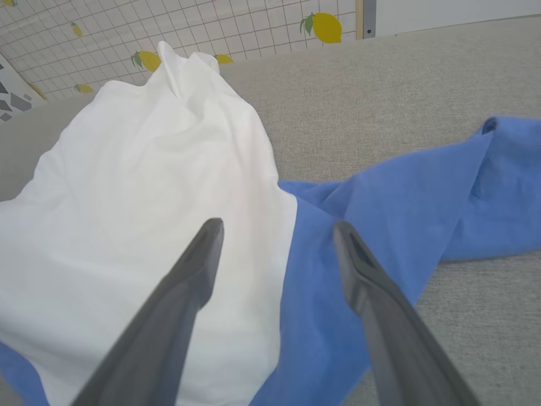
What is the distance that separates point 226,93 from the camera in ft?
0.97

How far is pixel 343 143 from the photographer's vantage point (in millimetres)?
243

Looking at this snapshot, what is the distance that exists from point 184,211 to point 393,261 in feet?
0.53

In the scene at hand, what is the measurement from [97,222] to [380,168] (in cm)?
23.3

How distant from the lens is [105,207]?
25.0 cm

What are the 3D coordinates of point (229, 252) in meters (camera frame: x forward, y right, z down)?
(0.200, -0.029, 0.035)

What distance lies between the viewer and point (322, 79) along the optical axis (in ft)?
1.05

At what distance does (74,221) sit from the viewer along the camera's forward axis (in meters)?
0.24

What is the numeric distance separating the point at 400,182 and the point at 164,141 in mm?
226

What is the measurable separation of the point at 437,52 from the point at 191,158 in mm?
293

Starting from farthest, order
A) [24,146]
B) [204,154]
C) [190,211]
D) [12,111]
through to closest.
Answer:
1. [12,111]
2. [24,146]
3. [204,154]
4. [190,211]

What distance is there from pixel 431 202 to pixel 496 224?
0.04 metres

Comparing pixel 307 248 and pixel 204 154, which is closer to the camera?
pixel 307 248

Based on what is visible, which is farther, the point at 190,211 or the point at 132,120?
the point at 132,120

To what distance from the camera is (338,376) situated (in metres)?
0.14

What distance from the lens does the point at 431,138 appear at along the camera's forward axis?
0.23m

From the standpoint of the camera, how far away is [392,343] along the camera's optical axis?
2.62 inches

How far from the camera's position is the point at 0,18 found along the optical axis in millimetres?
869

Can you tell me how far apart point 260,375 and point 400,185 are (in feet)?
0.43

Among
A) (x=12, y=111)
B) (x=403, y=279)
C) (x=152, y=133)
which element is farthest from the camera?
(x=12, y=111)

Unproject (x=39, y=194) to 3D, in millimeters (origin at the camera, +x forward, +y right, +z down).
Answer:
(258, -219, -8)

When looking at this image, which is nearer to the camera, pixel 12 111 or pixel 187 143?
pixel 187 143

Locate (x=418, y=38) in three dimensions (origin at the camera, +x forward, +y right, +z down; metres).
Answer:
(0.338, 0.183, -0.203)
